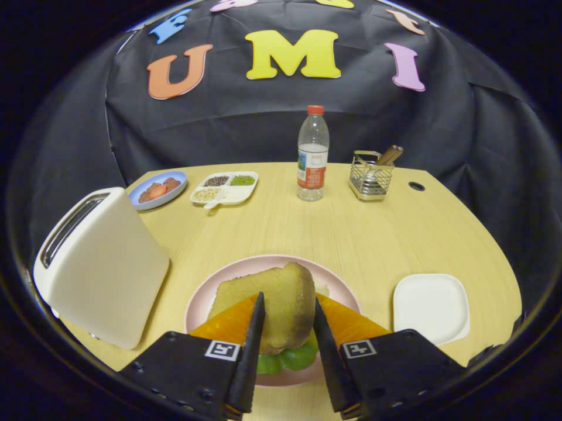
(1) Camera-to-surface at (179, 145) range in cm? Reply in plain English.
Solution: The estimated depth of the surface at (179, 145) from the camera is 68.7 cm.
(2) What's the z-distance of the surface at (374, 311) from the camera in cm? Reply in plain English.
Solution: From the lens, the surface at (374, 311) is about 19.0 cm away.
(3) Along the optical axis, what's the offset from the surface at (234, 325) to the surface at (182, 218) in cm? Reply in plain English.
Solution: With the surface at (234, 325) set to zero depth, the surface at (182, 218) sits at 30.7 cm.
(4) hey which is further back, the surface at (349, 299) or the surface at (350, 206)
Reply in plain English.
Solution: Between the surface at (349, 299) and the surface at (350, 206), the more distant from the lens is the surface at (350, 206).
(5) Give me the range from the camera to the surface at (158, 268). (in cm) Reply in plain English.
Solution: The surface at (158, 268) appears at a camera distance of 22.8 cm.
(6) Straight-line distance, the surface at (179, 145) to the surface at (350, 206) in cm? Reply in plain English.
Solution: The straight-line distance between the surface at (179, 145) and the surface at (350, 206) is 73.4 cm.
